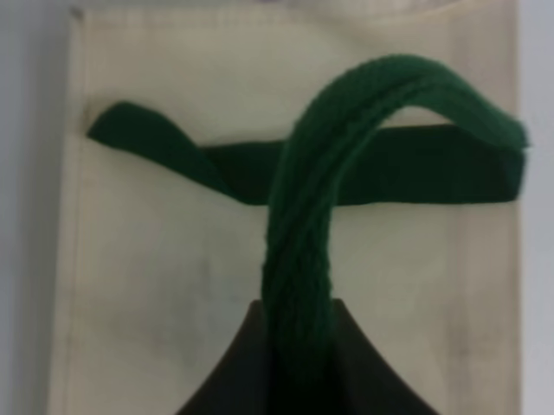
distance camera to the spot at pixel column 181, row 390 - 0.30 meters.
measured depth of the spot at pixel column 30, row 84 - 0.33 meters.
camera depth of the spot at pixel column 94, row 214 - 0.31 meters.
measured depth of the spot at pixel column 227, row 47 - 0.32 meters.
the spot at pixel column 162, row 123 camera distance - 0.31 meters.
range the spot at pixel column 30, row 84 to the spot at pixel column 40, row 168 - 0.05 meters.
